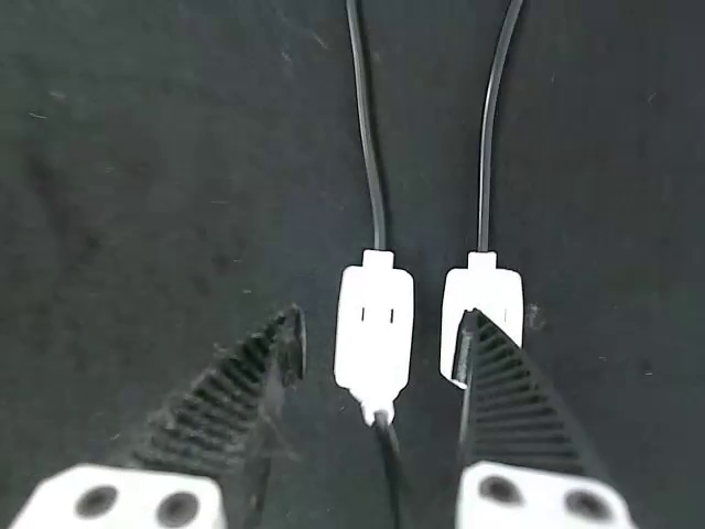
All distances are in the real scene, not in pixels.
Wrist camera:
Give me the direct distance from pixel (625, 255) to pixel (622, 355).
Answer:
0.047 m
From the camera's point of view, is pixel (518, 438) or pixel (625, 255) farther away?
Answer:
pixel (625, 255)
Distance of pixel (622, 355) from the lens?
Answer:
0.235 m
